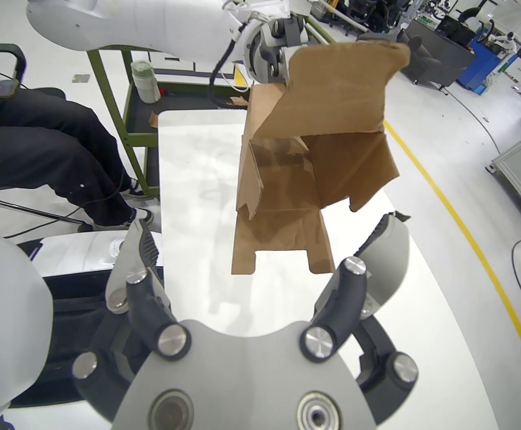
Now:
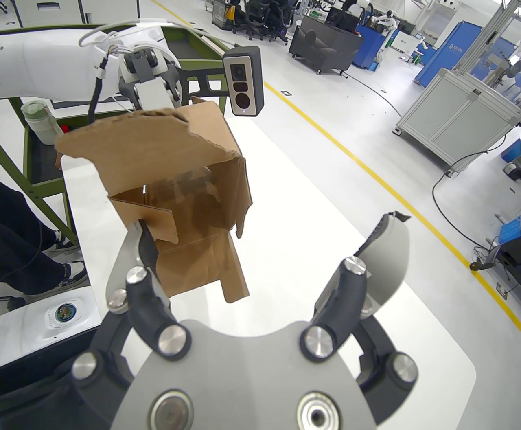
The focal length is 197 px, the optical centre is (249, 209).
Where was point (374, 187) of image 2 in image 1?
[446, 224]
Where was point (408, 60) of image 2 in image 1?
[520, 92]
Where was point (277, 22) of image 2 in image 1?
[380, 21]
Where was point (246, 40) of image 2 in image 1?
[343, 35]
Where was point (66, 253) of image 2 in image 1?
[135, 200]
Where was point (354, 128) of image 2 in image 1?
[440, 152]
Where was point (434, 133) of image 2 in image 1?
out of view
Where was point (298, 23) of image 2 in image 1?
[404, 26]
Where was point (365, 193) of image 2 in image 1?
[433, 227]
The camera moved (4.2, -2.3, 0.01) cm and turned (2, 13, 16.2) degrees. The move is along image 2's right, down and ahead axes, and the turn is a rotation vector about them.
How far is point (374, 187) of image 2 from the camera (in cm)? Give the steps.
Match in image 1: (446, 224)
Lens distortion: too large to triangulate
Depth ≈ 180.5 cm
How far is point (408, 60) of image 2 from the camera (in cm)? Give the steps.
Match in image 1: (520, 92)
Lens distortion: too large to triangulate
Depth ≈ 504.9 cm
